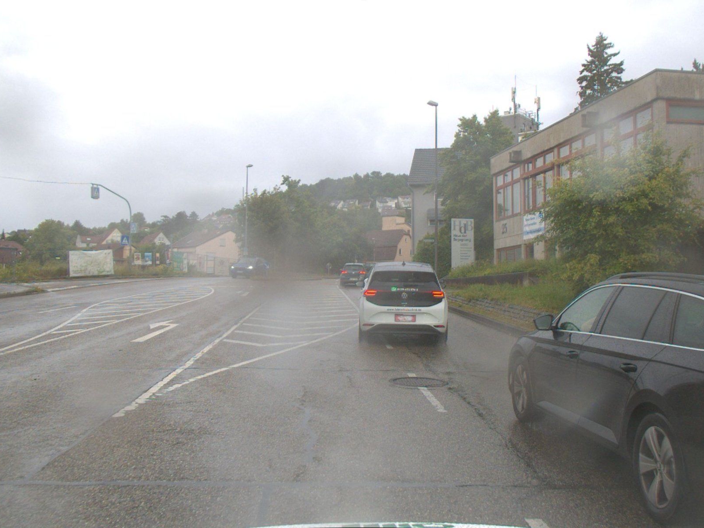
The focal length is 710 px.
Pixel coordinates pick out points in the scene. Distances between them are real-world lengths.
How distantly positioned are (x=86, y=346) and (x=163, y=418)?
6.81 meters

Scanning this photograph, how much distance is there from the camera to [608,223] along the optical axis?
14610mm

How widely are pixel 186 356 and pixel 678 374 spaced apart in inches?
335

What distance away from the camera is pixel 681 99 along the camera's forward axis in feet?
80.5

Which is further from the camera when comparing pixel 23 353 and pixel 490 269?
pixel 490 269

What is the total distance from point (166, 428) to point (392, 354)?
18.4 feet

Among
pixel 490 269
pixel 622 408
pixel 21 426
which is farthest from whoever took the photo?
pixel 490 269

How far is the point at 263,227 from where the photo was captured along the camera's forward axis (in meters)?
68.7

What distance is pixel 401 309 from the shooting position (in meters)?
13.2

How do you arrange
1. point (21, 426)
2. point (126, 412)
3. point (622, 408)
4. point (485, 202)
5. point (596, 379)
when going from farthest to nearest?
point (485, 202) > point (126, 412) > point (21, 426) > point (596, 379) > point (622, 408)

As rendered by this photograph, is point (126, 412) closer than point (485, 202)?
Yes

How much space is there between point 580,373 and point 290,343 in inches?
332

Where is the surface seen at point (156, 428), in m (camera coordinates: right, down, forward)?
(-1.81, 1.45, 6.61)

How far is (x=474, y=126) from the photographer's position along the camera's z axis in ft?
142

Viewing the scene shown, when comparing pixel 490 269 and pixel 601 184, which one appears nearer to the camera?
pixel 601 184

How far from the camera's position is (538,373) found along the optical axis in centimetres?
695

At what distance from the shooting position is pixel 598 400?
207 inches

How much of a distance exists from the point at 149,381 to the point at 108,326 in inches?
322

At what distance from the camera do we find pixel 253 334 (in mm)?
14899

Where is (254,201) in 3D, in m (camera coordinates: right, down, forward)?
(-9.52, -5.82, 69.77)

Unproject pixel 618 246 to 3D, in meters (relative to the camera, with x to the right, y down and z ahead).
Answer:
(5.60, -0.35, 14.86)

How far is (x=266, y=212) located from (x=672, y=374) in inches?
2607

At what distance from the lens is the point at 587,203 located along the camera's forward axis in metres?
15.0
